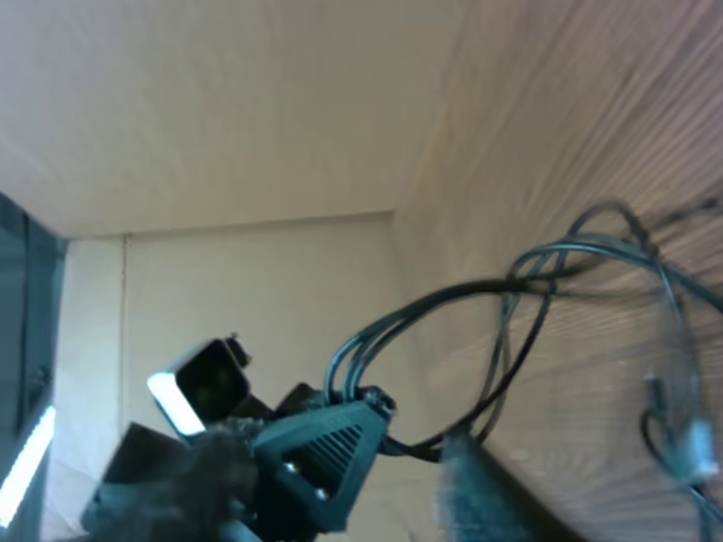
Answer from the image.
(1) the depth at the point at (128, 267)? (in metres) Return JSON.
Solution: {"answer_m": 1.138}
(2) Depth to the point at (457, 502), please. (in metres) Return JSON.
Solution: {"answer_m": 0.083}
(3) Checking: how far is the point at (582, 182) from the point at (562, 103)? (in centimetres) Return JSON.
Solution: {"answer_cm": 8.0}
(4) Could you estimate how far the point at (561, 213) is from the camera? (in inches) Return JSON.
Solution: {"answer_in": 19.1}
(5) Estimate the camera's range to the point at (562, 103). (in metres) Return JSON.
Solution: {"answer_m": 0.459}
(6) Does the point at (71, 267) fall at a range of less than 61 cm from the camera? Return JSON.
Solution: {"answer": false}
